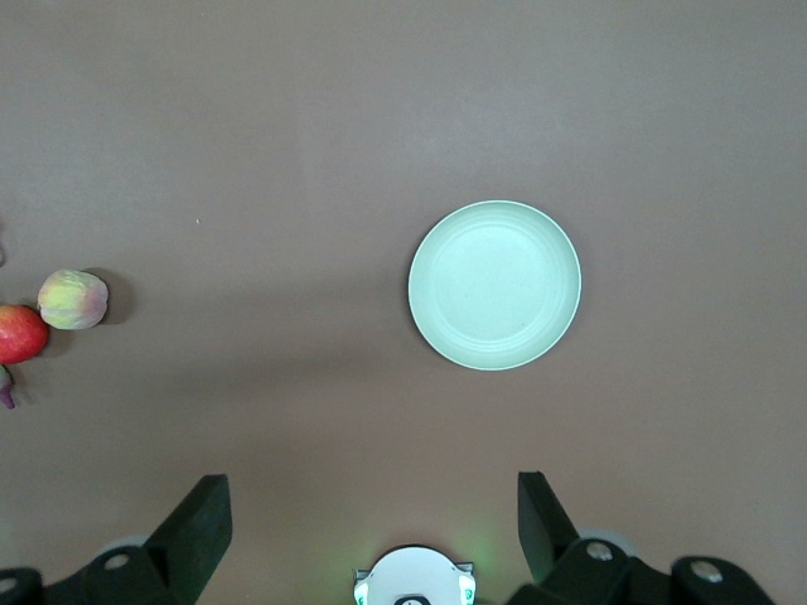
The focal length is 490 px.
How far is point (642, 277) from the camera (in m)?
0.652
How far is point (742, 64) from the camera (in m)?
0.594
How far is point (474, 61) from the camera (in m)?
0.595
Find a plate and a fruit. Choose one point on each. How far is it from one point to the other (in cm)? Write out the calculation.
Plate: at (494, 274), depth ≈ 64.8 cm
Fruit: at (23, 330), depth ≈ 62.3 cm
Offset in the image plane ≈ 61.5 cm
Depth offset = 64.8 − 62.3 = 2.5 cm
Distance = √(offset in the image plane² + depth offset²) = √(61.5² + 2.5²) = 61.6 cm
